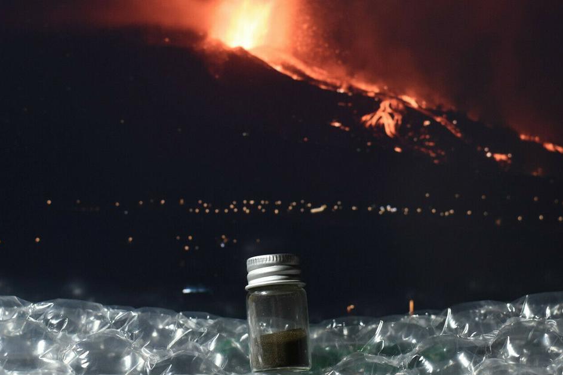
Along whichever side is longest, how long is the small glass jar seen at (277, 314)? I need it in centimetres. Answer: 5.1
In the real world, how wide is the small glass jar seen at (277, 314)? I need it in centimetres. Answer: 2.7
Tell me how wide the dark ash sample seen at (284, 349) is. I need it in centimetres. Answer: 2.2
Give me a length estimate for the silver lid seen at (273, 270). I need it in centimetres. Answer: 2.4
